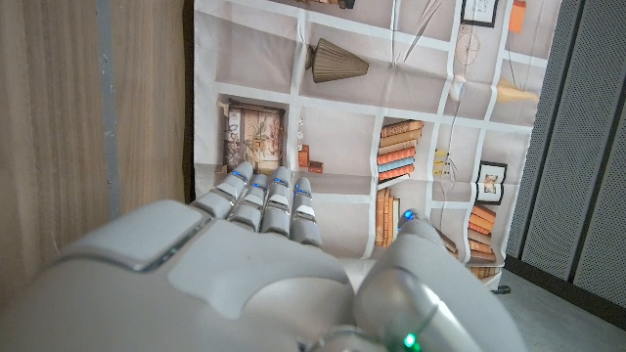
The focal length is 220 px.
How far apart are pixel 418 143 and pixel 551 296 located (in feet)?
3.756

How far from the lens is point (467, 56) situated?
0.506 metres

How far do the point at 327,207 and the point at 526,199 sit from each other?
4.251 feet

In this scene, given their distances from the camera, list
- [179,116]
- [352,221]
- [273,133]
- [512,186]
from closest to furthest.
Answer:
[179,116]
[273,133]
[352,221]
[512,186]

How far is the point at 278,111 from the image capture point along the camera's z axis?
446 mm

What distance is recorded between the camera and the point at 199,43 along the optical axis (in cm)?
37.9

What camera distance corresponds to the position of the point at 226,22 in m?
0.381

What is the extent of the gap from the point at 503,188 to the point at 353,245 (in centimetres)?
45.7

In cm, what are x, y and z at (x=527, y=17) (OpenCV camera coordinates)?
(52.8, -36.6, 52.4)

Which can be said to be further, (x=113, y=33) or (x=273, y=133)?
(x=273, y=133)

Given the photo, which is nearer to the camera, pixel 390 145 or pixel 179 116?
pixel 179 116

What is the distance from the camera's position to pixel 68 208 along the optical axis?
168 mm

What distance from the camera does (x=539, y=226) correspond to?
3.597 feet

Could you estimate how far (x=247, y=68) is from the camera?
0.412 metres

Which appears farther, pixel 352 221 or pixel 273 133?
pixel 352 221

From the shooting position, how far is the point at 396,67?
0.473 meters

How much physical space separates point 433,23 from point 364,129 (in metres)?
0.257

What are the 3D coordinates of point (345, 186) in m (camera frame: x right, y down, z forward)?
(0.084, 0.011, 0.490)

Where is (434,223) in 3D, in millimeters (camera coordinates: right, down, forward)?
(322, 100, 554)

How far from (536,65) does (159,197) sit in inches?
34.83

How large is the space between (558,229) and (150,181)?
5.242 feet

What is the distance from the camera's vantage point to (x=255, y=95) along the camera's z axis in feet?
1.404

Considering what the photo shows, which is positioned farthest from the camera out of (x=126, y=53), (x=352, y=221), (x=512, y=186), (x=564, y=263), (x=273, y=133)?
(x=564, y=263)
